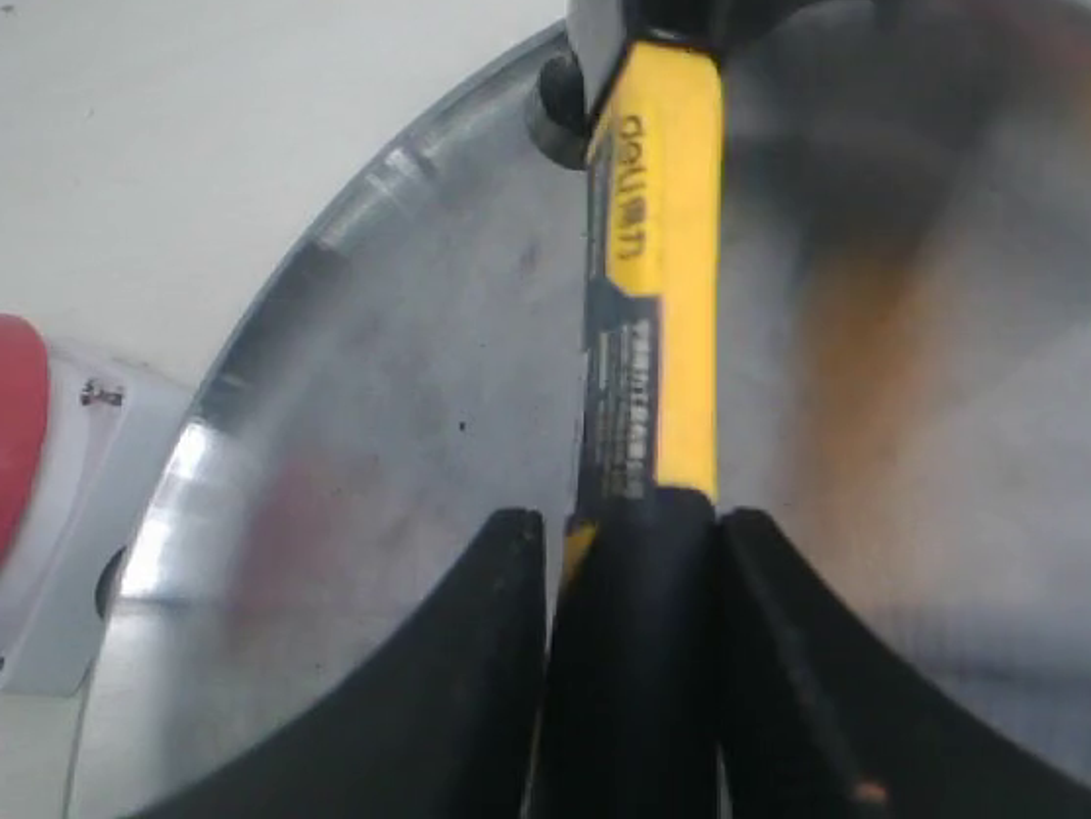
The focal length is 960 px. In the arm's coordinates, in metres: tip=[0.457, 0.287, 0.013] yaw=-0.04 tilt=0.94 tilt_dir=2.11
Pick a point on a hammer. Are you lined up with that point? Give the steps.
Hammer: at (657, 271)
Going straight down, the gripper lands at: (793, 610)
Error right in the picture ~ 0.016 m, after correcting for the viewing angle (in raw pixels, the point is left of the landing spot)
Error up in the picture ~ 0.031 m
Picture right, in the arm's axes = (cos(yaw), sin(yaw)) = (cos(-0.04), sin(-0.04)) = (0.999, -0.040)
Picture up, in the arm's axes = (-sin(yaw), cos(yaw)) = (0.040, 0.999)
Move = error right * picture right + error up * picture up = 0.016 * (0.999, -0.040) + 0.031 * (0.040, 0.999) = (0.017, 0.030) m
New position = tip + move = (0.457, 0.287) + (0.017, 0.030) = (0.474, 0.317) m
Length of the move = sqrt(0.017**2 + 0.030**2) = 0.034 m
Lined up (within 0.02 m)? 0.034 >= 0.02, so no
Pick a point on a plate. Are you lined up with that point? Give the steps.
Plate: at (980, 271)
Going straight down, the gripper lands at: (793, 610)
Error right in the picture ~ 0.035 m
Error up in the picture ~ 0.050 m
Picture right, in the arm's axes = (cos(yaw), sin(yaw)) = (cos(-0.04), sin(-0.04)) = (0.999, -0.040)
Picture up, in the arm's axes = (-sin(yaw), cos(yaw)) = (0.040, 0.999)
Move = error right * picture right + error up * picture up = 0.035 * (0.999, -0.040) + 0.050 * (0.040, 0.999) = (0.037, 0.049) m
New position = tip + move = (0.457, 0.287) + (0.037, 0.049) = (0.494, 0.336) m
Length of the move = sqrt(0.037**2 + 0.049**2) = 0.061 m
Lined up (within 0.02 m)? 0.061 >= 0.02, so no
